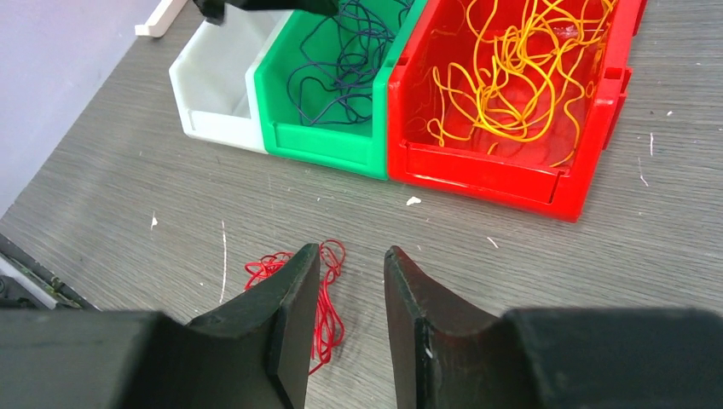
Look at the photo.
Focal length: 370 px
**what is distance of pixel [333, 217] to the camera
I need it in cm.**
About 30 cm.

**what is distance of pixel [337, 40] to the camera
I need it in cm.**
About 35 cm.

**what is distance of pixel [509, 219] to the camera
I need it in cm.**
About 24 cm.

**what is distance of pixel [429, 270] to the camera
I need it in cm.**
About 25 cm.

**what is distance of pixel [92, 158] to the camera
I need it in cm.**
About 50 cm.

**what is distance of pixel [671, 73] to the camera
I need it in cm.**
About 24 cm.

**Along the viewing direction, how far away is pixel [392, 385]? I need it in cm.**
About 23 cm.

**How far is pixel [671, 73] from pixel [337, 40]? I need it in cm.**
About 26 cm.

